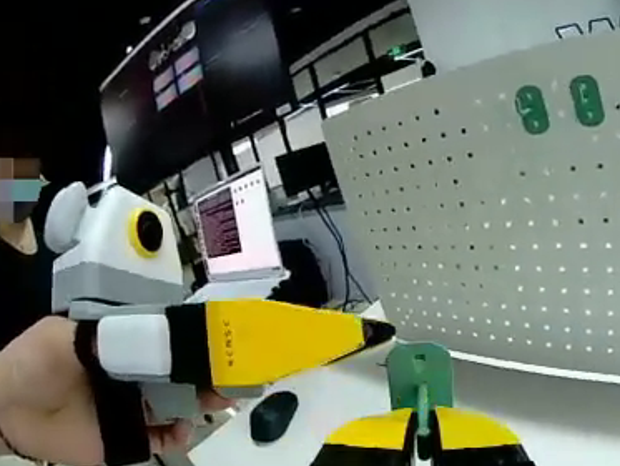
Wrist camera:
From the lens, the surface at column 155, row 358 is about 11.0 centimeters away.
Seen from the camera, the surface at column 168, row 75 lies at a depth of 69.3 centimeters.
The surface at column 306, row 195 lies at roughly 312.0 centimeters from the camera.
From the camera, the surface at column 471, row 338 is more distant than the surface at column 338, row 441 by 33.6 centimeters.
